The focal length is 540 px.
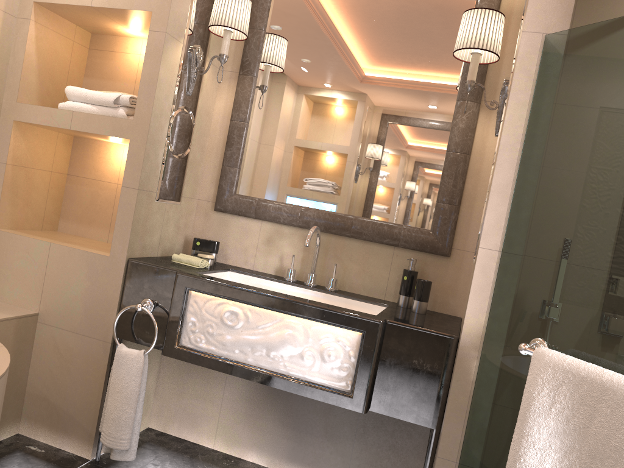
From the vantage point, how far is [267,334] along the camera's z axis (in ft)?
6.55

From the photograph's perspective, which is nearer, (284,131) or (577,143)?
(284,131)

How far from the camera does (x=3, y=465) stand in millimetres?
2075

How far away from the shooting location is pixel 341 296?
232 centimetres

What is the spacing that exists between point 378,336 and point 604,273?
253 cm

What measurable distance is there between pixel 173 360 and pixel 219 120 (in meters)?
1.18

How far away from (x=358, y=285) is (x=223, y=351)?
0.70m

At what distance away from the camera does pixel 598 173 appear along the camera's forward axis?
381cm

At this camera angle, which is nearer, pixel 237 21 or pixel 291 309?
pixel 291 309

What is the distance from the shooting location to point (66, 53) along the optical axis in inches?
102

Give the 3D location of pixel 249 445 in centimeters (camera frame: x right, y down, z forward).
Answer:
(-29, 97, 248)

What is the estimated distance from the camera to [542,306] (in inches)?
144

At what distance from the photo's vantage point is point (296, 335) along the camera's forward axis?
196 centimetres

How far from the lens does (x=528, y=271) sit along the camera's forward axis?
3738mm

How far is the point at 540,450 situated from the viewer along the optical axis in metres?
1.24

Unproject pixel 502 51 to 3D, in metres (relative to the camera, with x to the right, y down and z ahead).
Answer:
(0.80, -0.77, 2.27)

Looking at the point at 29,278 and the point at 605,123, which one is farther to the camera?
the point at 605,123

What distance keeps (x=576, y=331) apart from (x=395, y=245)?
197cm

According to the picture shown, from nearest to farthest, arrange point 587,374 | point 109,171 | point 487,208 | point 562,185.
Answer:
point 587,374
point 487,208
point 109,171
point 562,185

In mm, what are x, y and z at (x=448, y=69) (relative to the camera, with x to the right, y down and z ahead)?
(587, -704, 2317)

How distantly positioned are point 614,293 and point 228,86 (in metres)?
2.85

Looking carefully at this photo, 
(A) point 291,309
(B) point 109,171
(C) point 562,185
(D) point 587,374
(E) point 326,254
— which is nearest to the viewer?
(D) point 587,374

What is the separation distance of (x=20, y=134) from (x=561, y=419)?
93.9 inches
